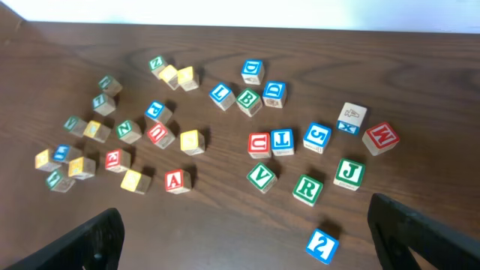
Suppose a half-photo thumbnail must include the green cube @ (349, 176). Which half, left or right, should it show? -> right
Camera's view: is leftward or rightward the way to push the green cube @ (349, 176) so it ends up touching the yellow block @ (132, 177)? -> leftward
